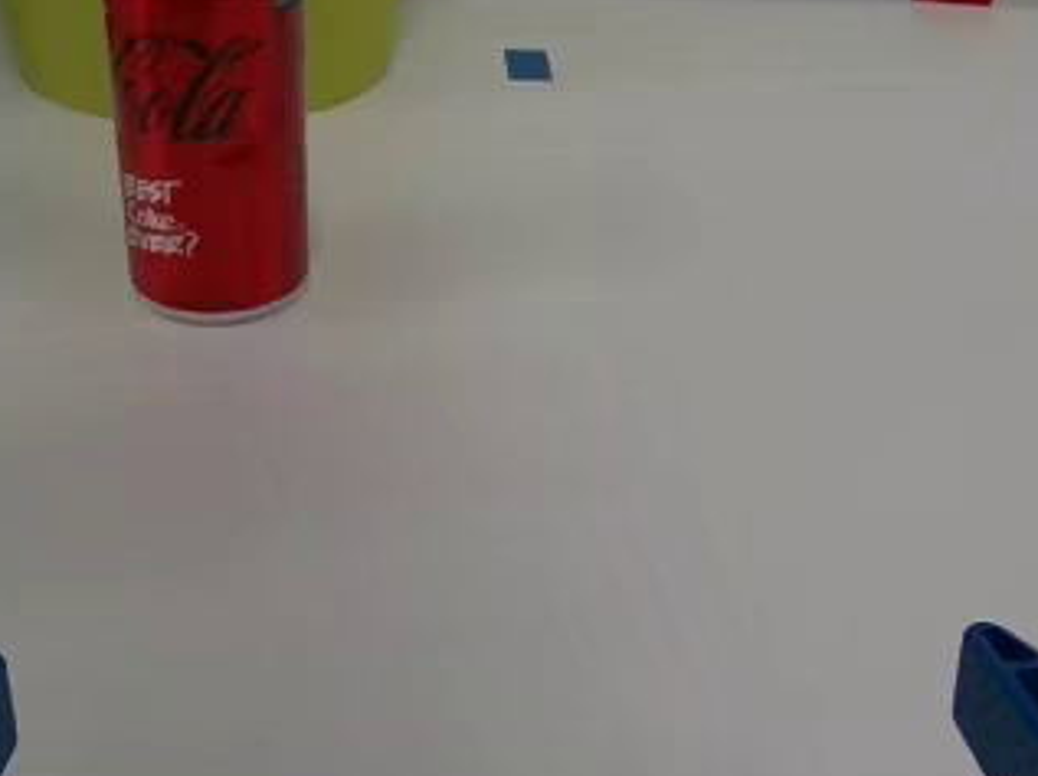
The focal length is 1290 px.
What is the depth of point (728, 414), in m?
0.341
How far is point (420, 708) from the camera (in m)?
0.250
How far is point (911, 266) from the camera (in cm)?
41.9
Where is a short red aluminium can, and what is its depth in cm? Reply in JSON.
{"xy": [204, 112], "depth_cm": 33.0}
